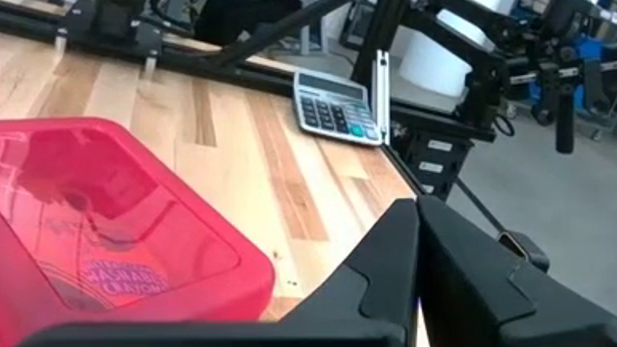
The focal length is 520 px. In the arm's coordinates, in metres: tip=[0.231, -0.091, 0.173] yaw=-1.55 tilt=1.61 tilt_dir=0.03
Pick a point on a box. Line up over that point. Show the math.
Box: pixel (72, 221)
Where the gripper would land: below the picture
Error right in the picture ≈ -0.138 m
Error up in the picture ≈ 0.172 m
Picture right, in the arm's axes = (cos(yaw), sin(yaw)) = (cos(-1.55), sin(-1.55)) = (0.021, -1.000)
Picture up, in the arm's axes = (-sin(yaw), cos(yaw)) = (1.000, 0.021)
Move = error right × picture right + error up × picture up = -0.138 × (0.021, -1.000) + 0.172 × (1.000, 0.021) = (0.169, 0.142) m
New position = tip + move = (0.231, -0.091) + (0.169, 0.142) = (0.400, 0.051) m
Distance to move = √(0.169² + 0.142²) = 0.221 m
Already lined up (within 0.02 m)? 0.221 ≥ 0.02, so no
